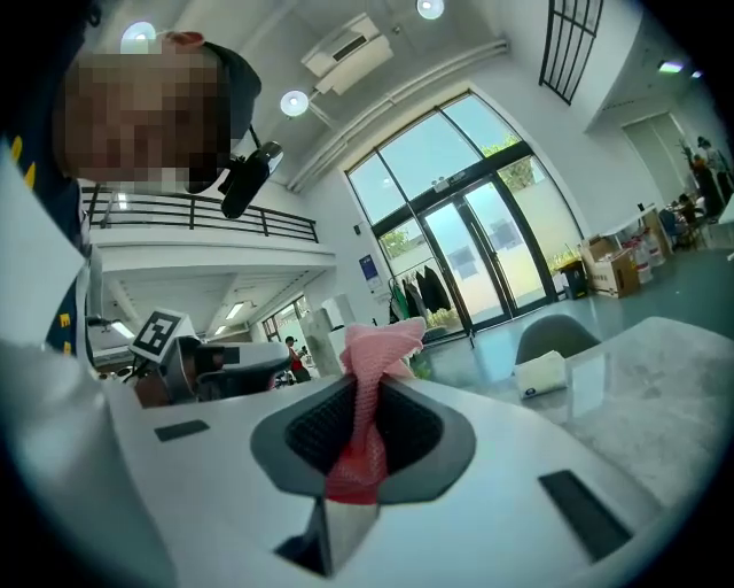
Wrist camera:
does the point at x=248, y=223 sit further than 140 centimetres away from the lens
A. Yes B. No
A

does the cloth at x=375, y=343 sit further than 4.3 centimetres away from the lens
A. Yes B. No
A

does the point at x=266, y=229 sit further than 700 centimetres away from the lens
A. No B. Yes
A

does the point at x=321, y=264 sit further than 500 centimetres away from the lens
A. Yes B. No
B

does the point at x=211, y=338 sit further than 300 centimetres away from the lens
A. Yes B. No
A

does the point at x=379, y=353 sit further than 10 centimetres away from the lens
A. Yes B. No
B

